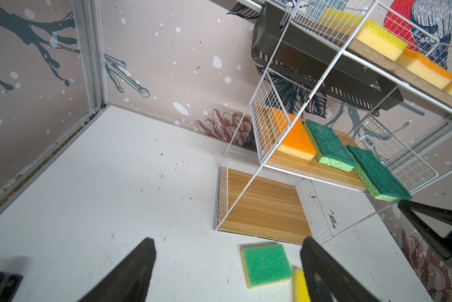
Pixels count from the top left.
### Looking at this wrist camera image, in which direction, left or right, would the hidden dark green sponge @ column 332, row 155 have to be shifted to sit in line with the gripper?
left

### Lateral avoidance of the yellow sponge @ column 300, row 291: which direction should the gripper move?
left

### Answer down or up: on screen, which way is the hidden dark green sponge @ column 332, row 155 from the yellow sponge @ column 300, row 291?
up

